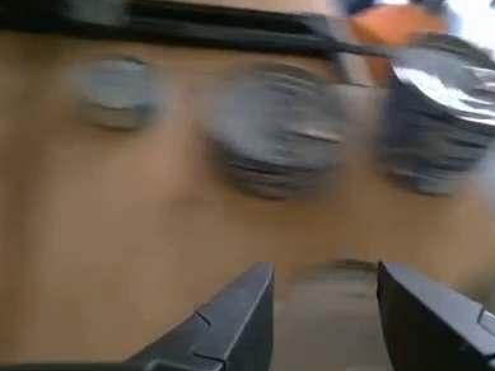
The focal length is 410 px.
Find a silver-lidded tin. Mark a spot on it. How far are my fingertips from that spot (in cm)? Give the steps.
Where the fingertips would meet: at (332, 277), depth ≈ 10.9 cm
Silver-lidded tin: at (456, 99), depth ≈ 22.1 cm
Forward = object depth − fingertip depth = 22.1 − 10.9 = 11.2 cm
Right of the fingertips ≈ 7.7 cm
Down from the fingertips ≈ -7.6 cm
Distance = √(forward² + right² + down²) = √(11.2² + 7.7² + (-7.6)²) = 15.6 cm
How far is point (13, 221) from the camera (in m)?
0.349
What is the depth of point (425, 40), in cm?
25.4
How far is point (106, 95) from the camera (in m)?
0.413
